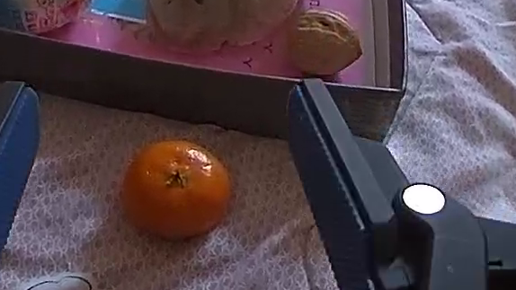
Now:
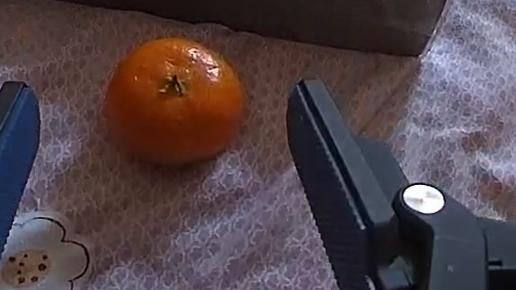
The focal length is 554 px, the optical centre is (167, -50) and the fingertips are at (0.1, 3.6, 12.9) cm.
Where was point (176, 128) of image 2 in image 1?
[178, 210]
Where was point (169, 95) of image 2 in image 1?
[173, 186]
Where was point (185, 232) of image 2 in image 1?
[184, 287]
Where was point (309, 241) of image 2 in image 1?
out of view
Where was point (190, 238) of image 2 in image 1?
out of view
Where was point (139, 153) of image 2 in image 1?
[149, 228]
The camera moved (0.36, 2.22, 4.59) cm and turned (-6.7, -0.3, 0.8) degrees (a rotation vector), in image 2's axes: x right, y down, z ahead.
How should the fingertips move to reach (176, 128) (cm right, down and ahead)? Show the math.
Match in image 1: (178, 210)
Lens distortion: too large to triangulate
Estimated depth ≈ 14.2 cm
Right of the camera ≈ 0.3 cm
Down from the camera ≈ 4.8 cm
From the fingertips = (right, down, depth) − fingertips = (0.3, 4.8, 14.2) − (0.1, 3.6, 12.9) = (0.2, 1.2, 1.3) cm
If I closed now, would that point be between the fingertips? maybe
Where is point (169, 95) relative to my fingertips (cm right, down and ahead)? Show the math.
Match in image 1: (173, 186)
Lens distortion: too large to triangulate
Estimated depth ≈ 14.5 cm
Right of the camera = (x − centre x) × depth / focal length = (169 − 167) × 14.5 / 554 = 0.1 cm
Down from the camera = (y − centre y) × depth / focal length = (95 − (-50)) × 14.5 / 554 = 3.8 cm
From the fingertips = (right, down, depth) − fingertips = (0.1, 3.8, 14.5) − (0.1, 3.6, 12.9) = (0.0, 0.2, 1.6) cm
If I closed now, would that point be between the fingertips? maybe
